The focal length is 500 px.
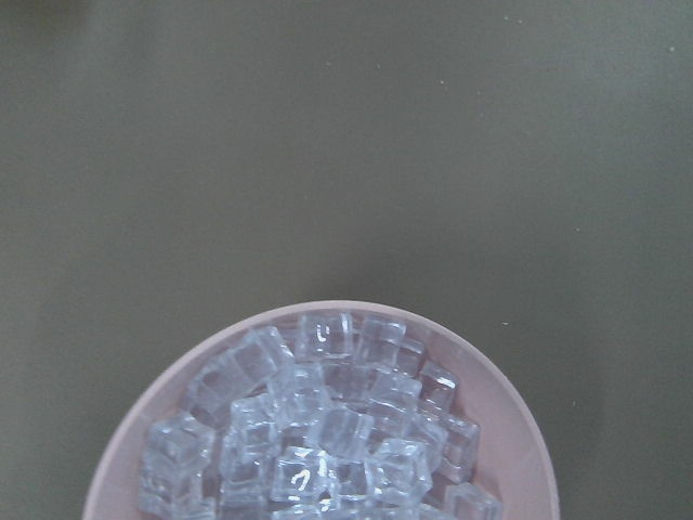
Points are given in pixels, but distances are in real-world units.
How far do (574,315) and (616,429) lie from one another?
0.260 feet

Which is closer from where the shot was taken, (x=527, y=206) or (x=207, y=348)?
(x=207, y=348)

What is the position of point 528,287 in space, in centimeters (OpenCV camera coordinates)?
(11.8, 1.6, 32.7)

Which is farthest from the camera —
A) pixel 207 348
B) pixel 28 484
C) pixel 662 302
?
pixel 662 302

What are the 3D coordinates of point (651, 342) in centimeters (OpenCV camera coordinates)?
(20.3, 5.3, 33.5)

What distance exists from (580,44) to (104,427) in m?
0.388

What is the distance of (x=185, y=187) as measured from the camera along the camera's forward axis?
30.4 cm

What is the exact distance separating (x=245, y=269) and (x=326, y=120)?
10.6cm

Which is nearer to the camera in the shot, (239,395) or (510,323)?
(239,395)

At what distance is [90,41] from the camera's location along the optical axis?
303 millimetres

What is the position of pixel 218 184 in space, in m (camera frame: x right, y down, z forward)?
(-0.078, -0.048, 0.307)

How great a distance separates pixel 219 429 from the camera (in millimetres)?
238

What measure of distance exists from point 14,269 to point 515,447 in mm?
290

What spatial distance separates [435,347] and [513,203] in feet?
0.450

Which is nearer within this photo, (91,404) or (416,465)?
(416,465)

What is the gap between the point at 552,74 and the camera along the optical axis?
337mm

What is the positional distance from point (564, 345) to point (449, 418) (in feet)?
0.365

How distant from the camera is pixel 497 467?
257 millimetres

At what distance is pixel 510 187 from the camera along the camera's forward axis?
329 mm

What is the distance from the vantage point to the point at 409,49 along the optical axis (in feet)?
1.070

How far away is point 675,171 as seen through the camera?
1.127 ft

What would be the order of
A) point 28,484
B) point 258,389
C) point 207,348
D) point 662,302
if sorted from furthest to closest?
point 662,302, point 28,484, point 258,389, point 207,348

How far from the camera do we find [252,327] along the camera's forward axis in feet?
0.725
